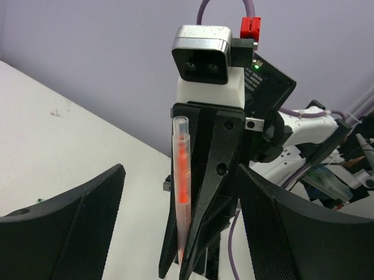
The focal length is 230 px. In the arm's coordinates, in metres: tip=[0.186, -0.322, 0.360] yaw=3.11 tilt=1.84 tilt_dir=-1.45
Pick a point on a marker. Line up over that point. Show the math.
Marker: at (182, 175)
Where the gripper would land: (177, 179)
Offset right in the picture ≈ 0.001 m
Offset up in the picture ≈ -0.001 m
Picture right, in the arm's axes = (cos(yaw), sin(yaw)) = (cos(3.11), sin(3.11)) = (-1.000, 0.032)
Picture up, in the arm's axes = (-sin(yaw), cos(yaw)) = (-0.032, -1.000)
Move = offset right × picture right + offset up × picture up = 0.001 × (-1.000, 0.032) + (-0.001) × (-0.032, -1.000) = (-0.001, 0.001) m
Goal = tip + move = (0.186, -0.322) + (-0.001, 0.001) = (0.185, -0.321) m
Length of the move = √((-0.001)² + 0.001²) = 0.001 m
Already lined up (within 0.02 m)? 0.001 < 0.02, so yes
